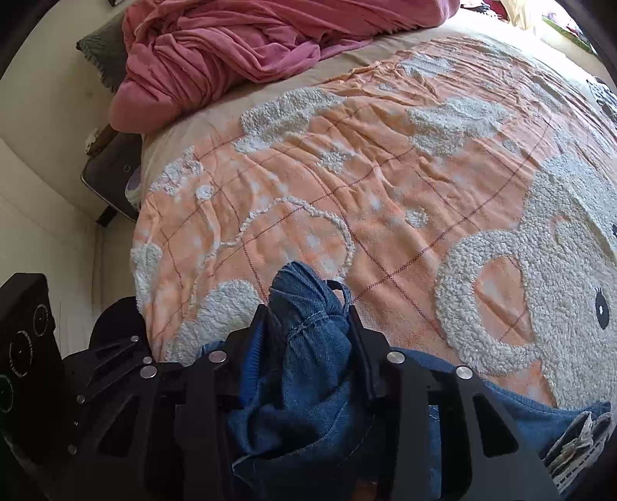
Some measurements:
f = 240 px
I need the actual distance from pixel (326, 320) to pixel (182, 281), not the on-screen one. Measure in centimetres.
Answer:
14.5
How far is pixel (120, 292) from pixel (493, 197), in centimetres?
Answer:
140.9
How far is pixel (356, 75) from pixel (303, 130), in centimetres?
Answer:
16.1
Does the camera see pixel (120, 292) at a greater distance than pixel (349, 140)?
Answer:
yes
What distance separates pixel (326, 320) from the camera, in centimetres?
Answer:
9.1
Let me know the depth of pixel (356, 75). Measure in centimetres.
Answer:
27.8
